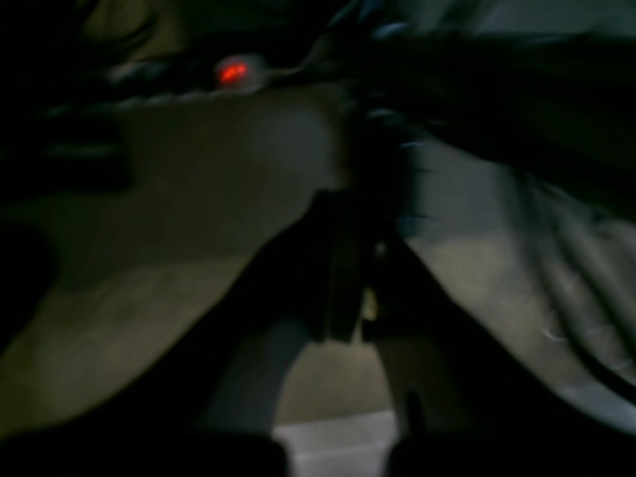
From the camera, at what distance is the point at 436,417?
0.064 m

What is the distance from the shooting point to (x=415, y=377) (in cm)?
7.3

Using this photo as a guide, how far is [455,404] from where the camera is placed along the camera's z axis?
0.056 m

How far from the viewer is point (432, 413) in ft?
0.217

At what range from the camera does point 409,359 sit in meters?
0.075

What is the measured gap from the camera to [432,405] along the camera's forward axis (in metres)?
0.066

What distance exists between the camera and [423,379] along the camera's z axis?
0.069 metres
